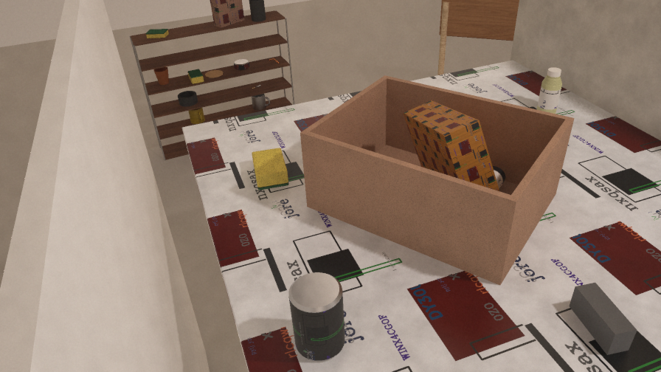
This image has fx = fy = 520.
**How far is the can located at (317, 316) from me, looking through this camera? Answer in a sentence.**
The camera is 0.690 m from the can located at (317, 316).

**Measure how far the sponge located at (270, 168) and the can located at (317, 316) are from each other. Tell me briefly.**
About 0.478 m.

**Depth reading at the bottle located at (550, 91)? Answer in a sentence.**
I'd say 1.281 m.

